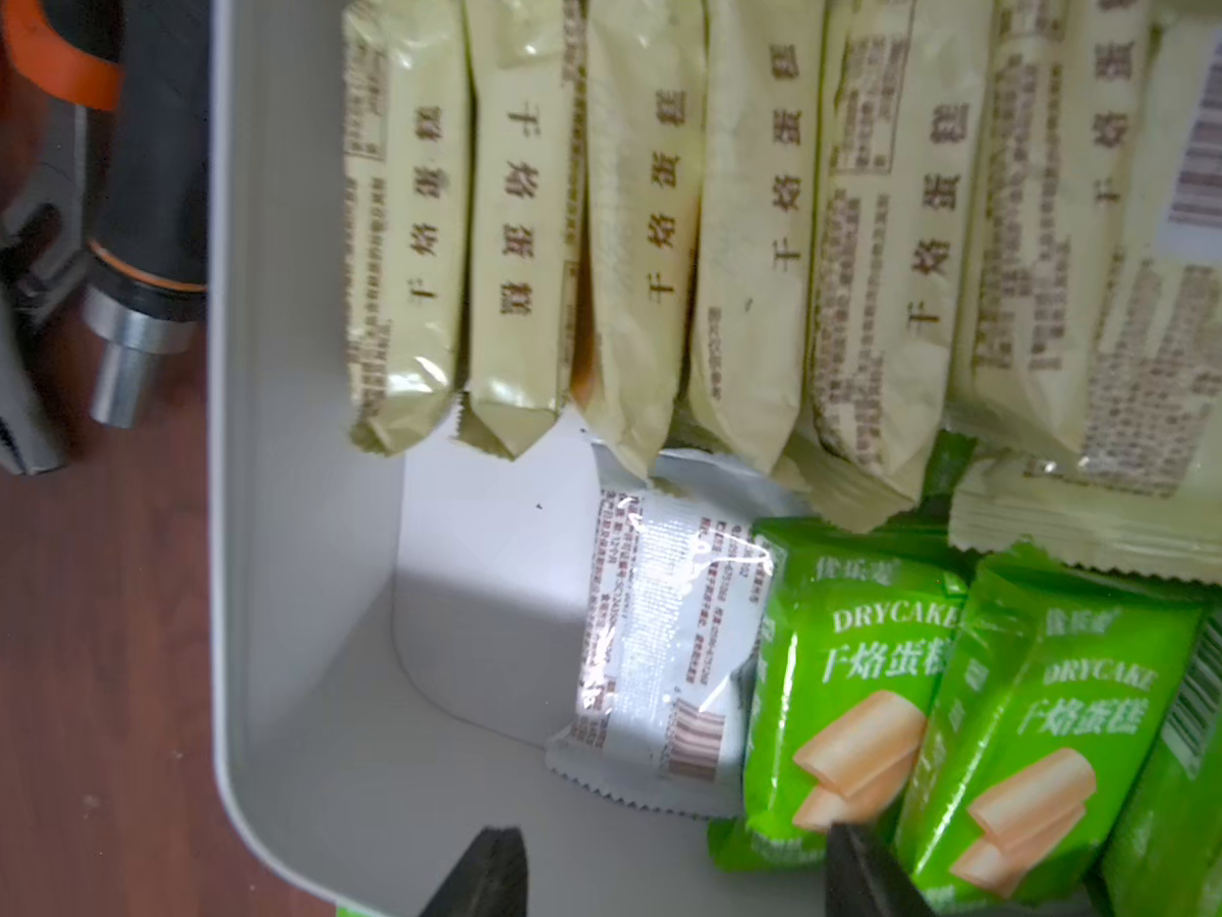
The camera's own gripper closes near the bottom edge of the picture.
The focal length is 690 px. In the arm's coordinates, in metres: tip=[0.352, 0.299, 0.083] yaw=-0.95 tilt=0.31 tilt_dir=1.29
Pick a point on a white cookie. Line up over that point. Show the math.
White cookie: pixel (667, 645)
Spot straight below the gripper: (747, 661)
Gap right in the picture ~ -0.020 m
Gap up in the picture ~ 0.002 m
Picture right, in the arm's axes = (cos(yaw), sin(yaw)) = (cos(-0.95), sin(-0.95)) = (0.582, -0.813)
Picture up, in the arm's axes = (-sin(yaw), cos(yaw)) = (0.813, 0.582)
Move = gap right * picture right + gap up * picture up = -0.020 * (0.582, -0.813) + 0.002 * (0.813, 0.582) = (-0.010, 0.017) m
New position = tip + move = (0.352, 0.299) + (-0.010, 0.017) = (0.342, 0.316) m
Length of the move = sqrt((-0.010)**2 + 0.017**2) = 0.01972 m
Lined up before the move (within 0.02 m)? 0.01972 < 0.02, so yes
